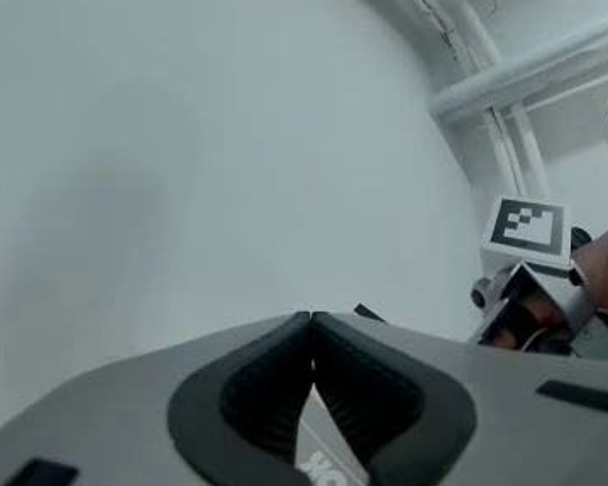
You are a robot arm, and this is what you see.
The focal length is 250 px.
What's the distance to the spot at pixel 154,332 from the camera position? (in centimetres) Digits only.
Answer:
36.7
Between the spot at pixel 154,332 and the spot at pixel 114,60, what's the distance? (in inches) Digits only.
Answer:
19.8
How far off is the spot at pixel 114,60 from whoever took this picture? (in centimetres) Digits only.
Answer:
34.5
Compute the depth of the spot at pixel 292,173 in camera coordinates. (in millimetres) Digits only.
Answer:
600
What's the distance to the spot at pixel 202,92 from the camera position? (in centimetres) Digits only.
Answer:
46.6
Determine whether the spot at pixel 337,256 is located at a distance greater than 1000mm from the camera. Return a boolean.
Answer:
false
